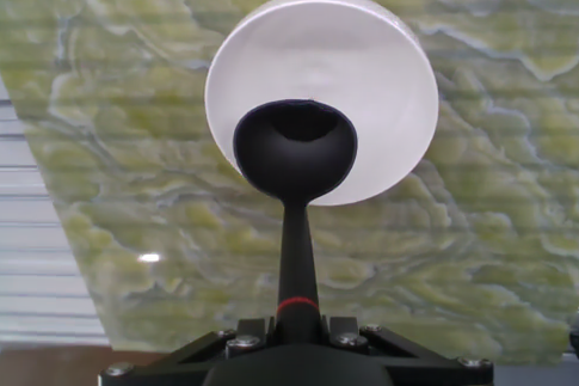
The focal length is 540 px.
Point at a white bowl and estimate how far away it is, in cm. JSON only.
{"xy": [319, 47], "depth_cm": 46.5}
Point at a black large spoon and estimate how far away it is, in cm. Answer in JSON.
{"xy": [295, 139], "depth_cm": 32.0}
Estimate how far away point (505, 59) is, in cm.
47.0
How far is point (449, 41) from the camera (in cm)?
46.6
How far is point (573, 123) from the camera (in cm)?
49.9
